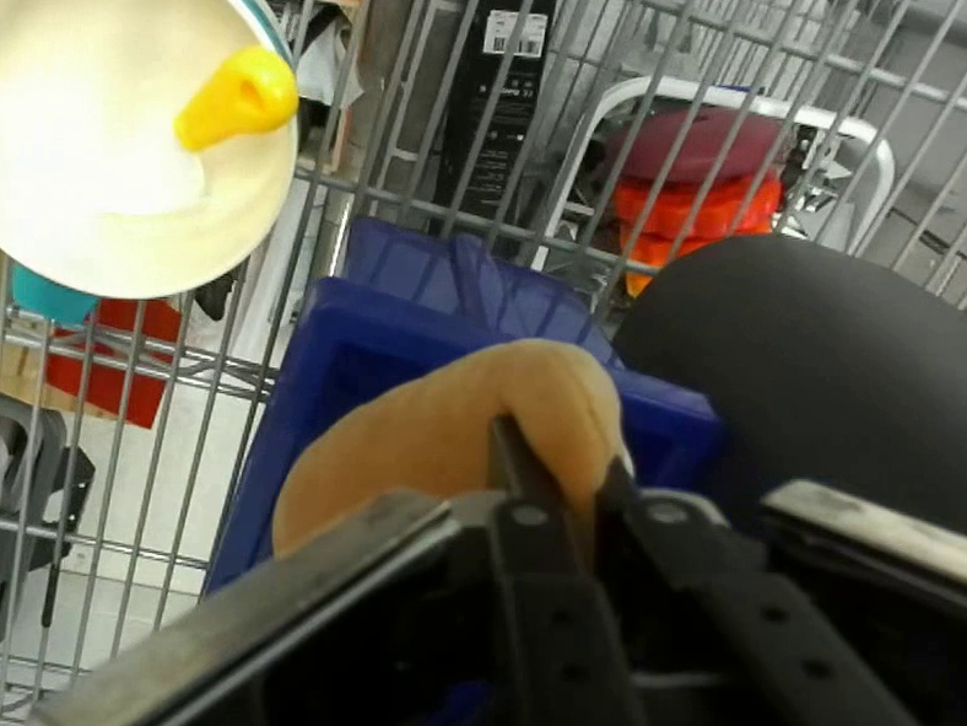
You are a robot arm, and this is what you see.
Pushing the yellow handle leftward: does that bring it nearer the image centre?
No.

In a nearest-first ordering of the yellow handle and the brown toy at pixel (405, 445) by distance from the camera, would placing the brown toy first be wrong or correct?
Correct.

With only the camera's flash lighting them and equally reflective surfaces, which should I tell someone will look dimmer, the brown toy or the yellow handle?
The yellow handle.

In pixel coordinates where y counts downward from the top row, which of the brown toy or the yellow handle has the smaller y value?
The yellow handle.

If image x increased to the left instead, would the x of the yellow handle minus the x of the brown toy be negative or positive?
Positive.

